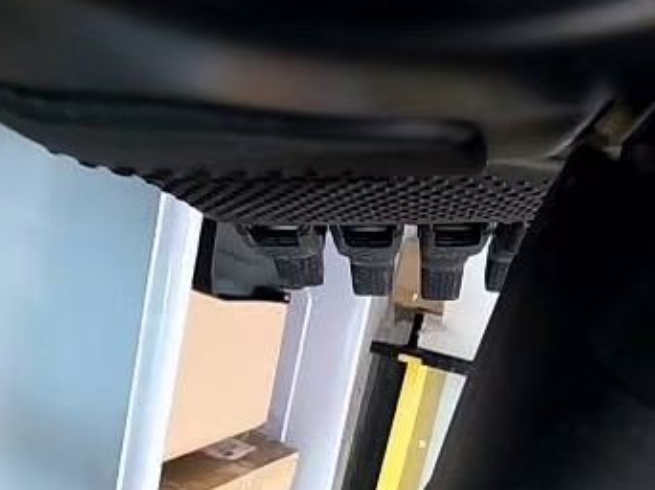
Say which is more distant from the camera: the surface at (x=343, y=83) or the surface at (x=8, y=265).
the surface at (x=8, y=265)
is the surface at (x=194, y=102) behind the surface at (x=37, y=226) depth-wise
Write 1 for yes and 0 for no.
0
Can you see whether the surface at (x=58, y=318) or the surface at (x=640, y=67) is farther from the camera?
the surface at (x=58, y=318)
